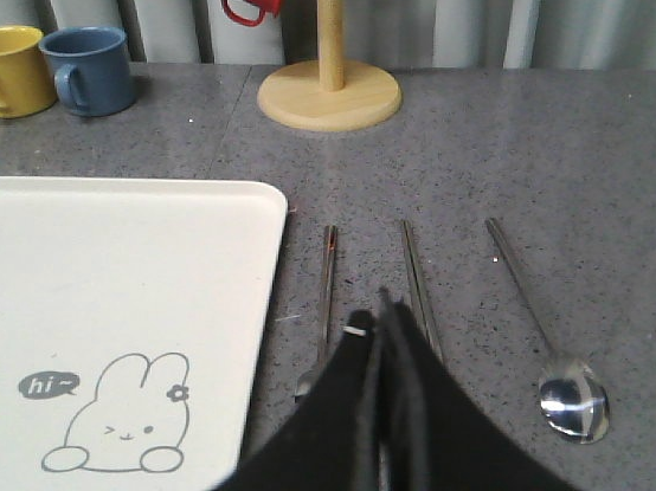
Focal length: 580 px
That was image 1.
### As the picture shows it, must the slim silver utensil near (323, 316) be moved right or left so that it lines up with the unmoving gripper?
right

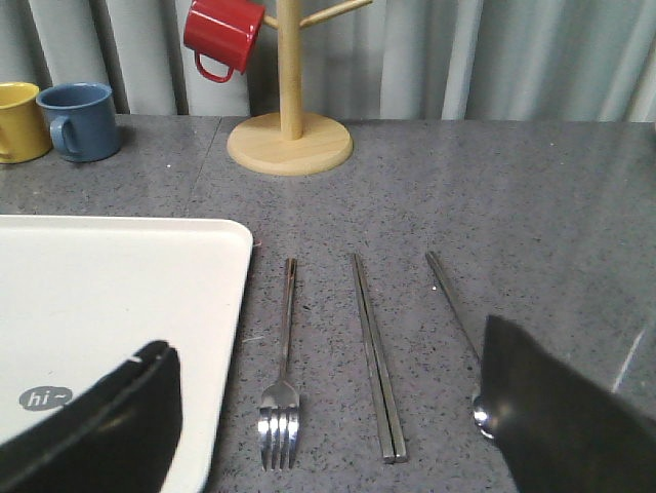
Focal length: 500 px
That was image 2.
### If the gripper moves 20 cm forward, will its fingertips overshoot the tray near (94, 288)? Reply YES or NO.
NO

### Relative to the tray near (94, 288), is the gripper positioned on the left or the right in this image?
right

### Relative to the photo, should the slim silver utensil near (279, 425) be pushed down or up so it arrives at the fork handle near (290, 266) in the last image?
up

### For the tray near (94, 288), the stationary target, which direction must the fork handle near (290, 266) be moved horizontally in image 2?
left

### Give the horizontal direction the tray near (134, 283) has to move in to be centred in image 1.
right

